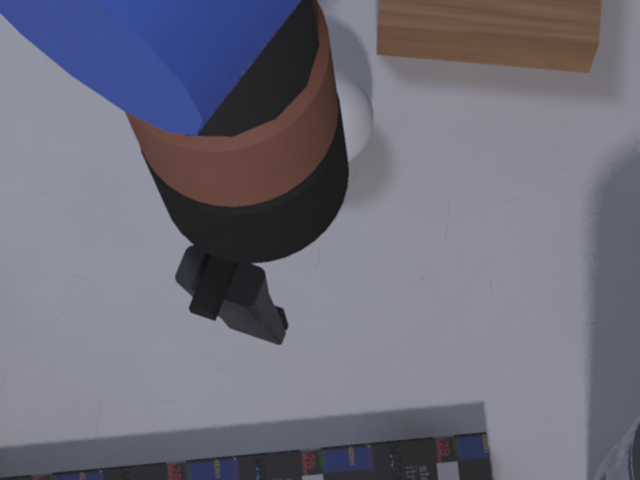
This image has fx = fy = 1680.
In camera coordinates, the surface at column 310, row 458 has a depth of 27.4 inches.
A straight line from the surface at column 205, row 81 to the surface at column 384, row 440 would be 15.1 inches long.
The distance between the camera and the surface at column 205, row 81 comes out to 13.9 inches.
